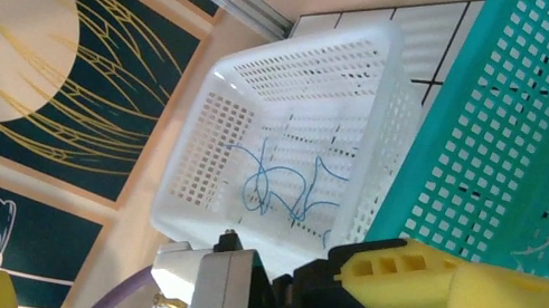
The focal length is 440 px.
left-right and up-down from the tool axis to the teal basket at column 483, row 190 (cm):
19.5 right, then 11.6 down
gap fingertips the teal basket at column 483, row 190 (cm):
30.6
